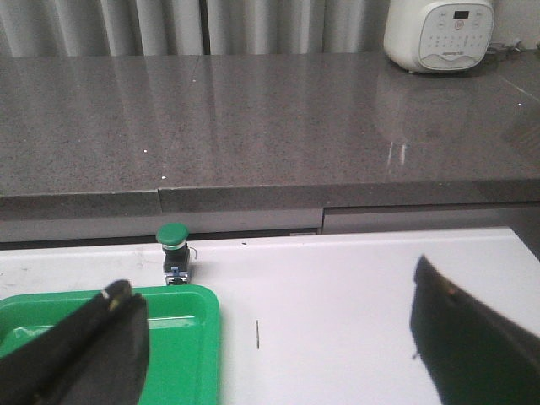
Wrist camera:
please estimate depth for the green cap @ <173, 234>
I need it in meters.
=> around 0.507 metres
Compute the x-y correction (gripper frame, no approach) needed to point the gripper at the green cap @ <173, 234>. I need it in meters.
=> 0.121 metres left, then 0.154 metres down
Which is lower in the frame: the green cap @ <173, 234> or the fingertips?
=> the fingertips
